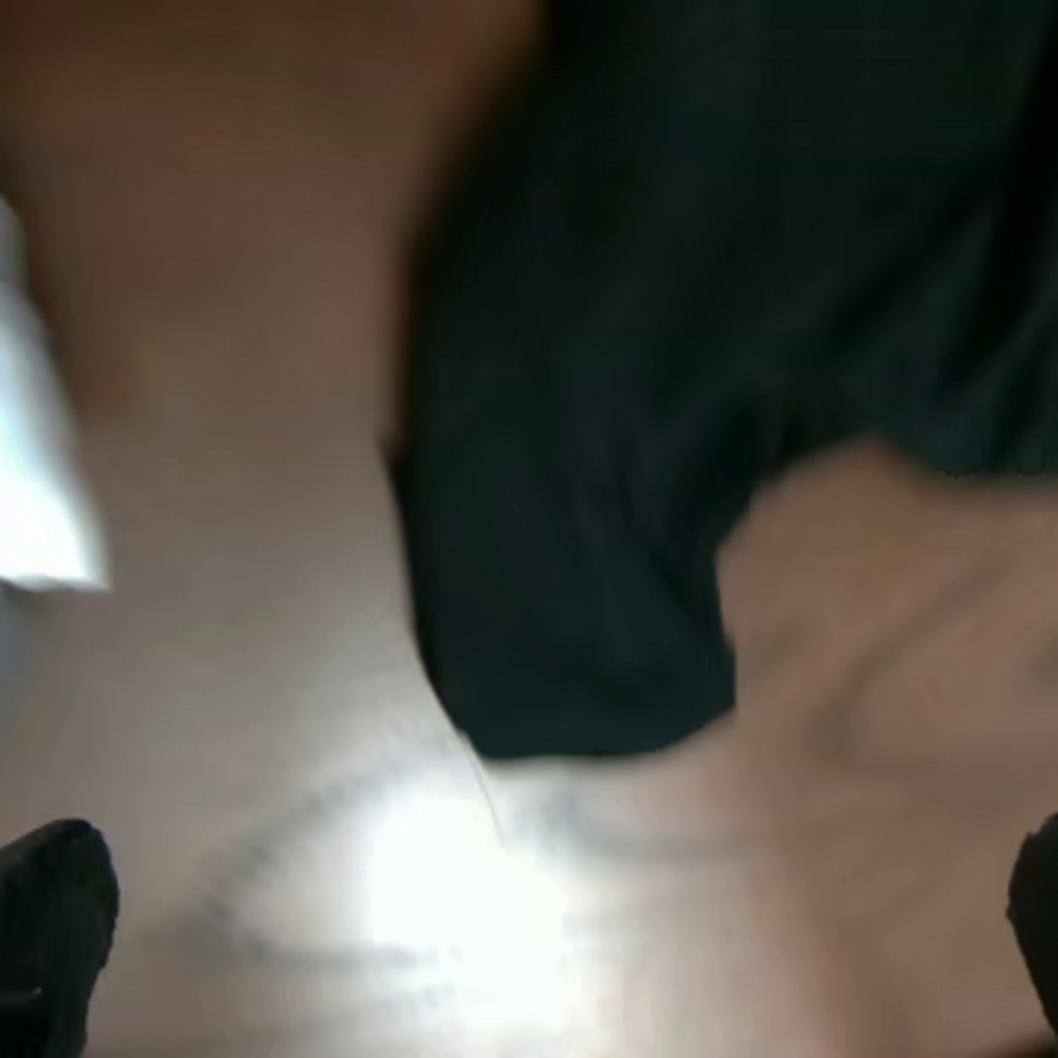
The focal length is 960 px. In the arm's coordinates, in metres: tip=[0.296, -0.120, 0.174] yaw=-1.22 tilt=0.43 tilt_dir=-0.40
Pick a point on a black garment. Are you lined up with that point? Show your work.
Black garment: pixel (1027, 236)
Where the gripper would land: (370, 559)
Offset right in the image ~ 0.212 m
Offset up in the image ~ 0.098 m
Image right, in the arm's axes = (cos(yaw), sin(yaw)) = (cos(-1.22), sin(-1.22)) = (0.344, -0.939)
Image up, in the arm's axes = (-sin(yaw), cos(yaw)) = (0.939, 0.344)
Move = offset right * image right + offset up * image up = 0.212 * (0.344, -0.939) + 0.098 * (0.939, 0.344) = (0.165, -0.165) m
Target = tip + move = (0.296, -0.120) + (0.165, -0.165) = (0.461, -0.285) m
Length of the move = sqrt(0.165**2 + (-0.165)**2) = 0.233 m
Lined up (within 0.02 m)? 0.233 >= 0.02, so no
